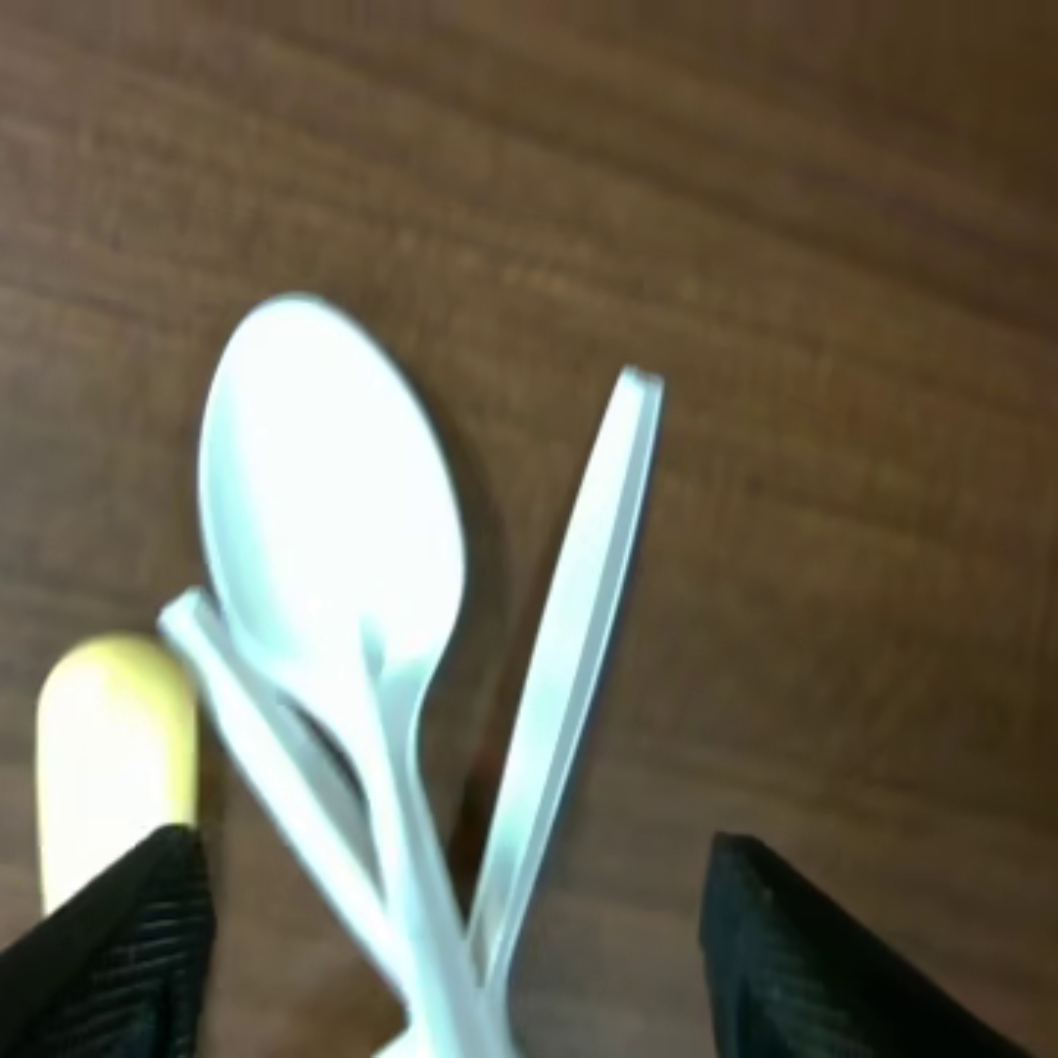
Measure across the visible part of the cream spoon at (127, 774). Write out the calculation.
True size ≈ 2.3 cm
Edge pixels: (36, 774), (198, 774)
Size in the image = 198 - 36 = 162 px
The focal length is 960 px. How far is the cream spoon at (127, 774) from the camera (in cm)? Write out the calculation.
Depth = focal length · true size / size in the image = 960 · 2.3 / 162 = 13.6 cm
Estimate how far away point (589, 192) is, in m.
0.170
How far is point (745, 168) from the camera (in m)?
0.176
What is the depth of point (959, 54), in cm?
18.9
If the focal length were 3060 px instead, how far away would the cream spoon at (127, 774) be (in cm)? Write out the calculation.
Depth = focal length · true size / size in the image = 3060 · 2.3 / 162 = 43.4 cm
